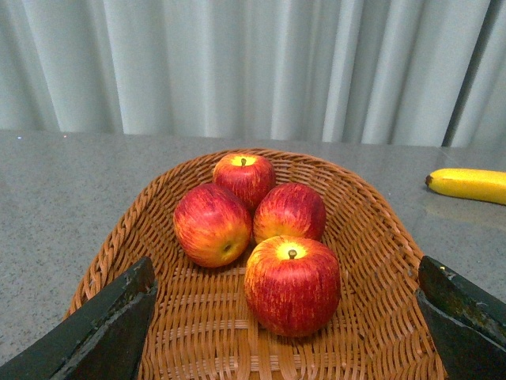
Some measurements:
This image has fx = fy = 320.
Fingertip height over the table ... 151 mm
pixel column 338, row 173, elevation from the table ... 64 mm
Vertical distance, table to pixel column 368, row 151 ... 0 mm
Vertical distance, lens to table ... 217 mm
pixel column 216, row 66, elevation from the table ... 132 mm
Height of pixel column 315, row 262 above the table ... 77 mm
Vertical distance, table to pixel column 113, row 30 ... 185 mm
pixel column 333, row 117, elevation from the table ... 48 mm
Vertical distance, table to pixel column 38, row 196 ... 0 mm
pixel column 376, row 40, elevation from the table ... 183 mm
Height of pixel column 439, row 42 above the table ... 185 mm
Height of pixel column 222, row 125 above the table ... 22 mm
